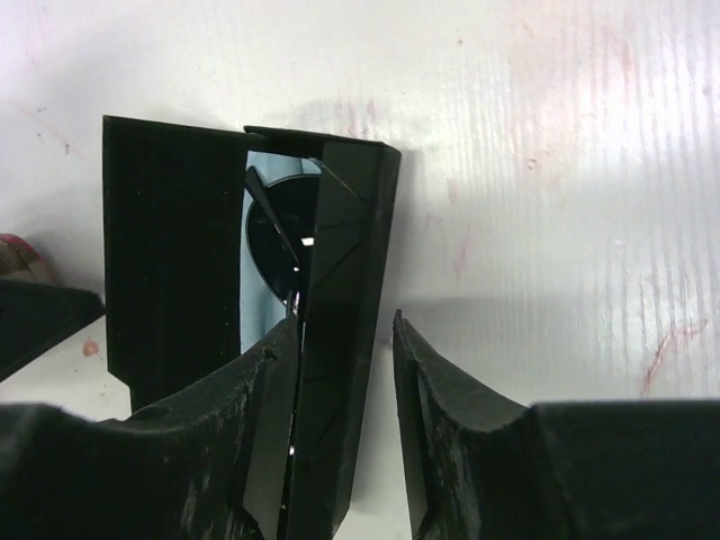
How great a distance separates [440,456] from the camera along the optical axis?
6.0cm

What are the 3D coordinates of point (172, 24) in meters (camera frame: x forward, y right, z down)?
(0.189, -0.082, -0.107)

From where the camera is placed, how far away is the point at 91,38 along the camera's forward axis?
20.5cm

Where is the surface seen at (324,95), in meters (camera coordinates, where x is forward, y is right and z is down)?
(0.172, -0.015, -0.069)

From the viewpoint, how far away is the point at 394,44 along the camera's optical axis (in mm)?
159

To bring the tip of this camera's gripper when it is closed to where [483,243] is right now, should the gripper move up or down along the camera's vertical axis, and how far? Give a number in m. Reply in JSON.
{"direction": "up", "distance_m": 0.030}

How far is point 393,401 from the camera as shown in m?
0.186

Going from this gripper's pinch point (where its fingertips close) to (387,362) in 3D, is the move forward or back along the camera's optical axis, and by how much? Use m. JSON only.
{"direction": "forward", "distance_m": 0.034}

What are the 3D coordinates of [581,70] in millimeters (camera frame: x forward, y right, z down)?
(141, 70, -65)

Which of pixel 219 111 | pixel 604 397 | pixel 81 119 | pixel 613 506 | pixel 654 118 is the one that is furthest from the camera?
pixel 81 119

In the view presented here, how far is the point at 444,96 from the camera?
0.157 meters

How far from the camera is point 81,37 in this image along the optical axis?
0.679ft

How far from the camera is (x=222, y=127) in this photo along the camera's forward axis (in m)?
0.190

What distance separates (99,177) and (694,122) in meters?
0.248

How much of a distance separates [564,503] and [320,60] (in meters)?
0.173

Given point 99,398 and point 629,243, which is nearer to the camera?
point 629,243

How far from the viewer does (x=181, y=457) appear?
53mm

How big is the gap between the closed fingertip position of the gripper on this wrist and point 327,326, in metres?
0.012

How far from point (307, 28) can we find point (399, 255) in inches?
3.73

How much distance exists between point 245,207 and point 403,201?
0.062 metres

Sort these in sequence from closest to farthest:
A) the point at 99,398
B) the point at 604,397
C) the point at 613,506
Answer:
the point at 613,506 → the point at 604,397 → the point at 99,398

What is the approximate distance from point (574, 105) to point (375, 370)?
0.123 metres

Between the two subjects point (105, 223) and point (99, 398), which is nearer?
point (105, 223)

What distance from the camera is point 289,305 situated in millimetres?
176

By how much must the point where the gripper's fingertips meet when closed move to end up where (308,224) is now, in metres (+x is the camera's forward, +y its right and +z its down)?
(0.014, -0.014, -0.037)

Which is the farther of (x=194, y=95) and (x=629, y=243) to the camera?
(x=194, y=95)

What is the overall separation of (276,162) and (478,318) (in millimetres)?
97
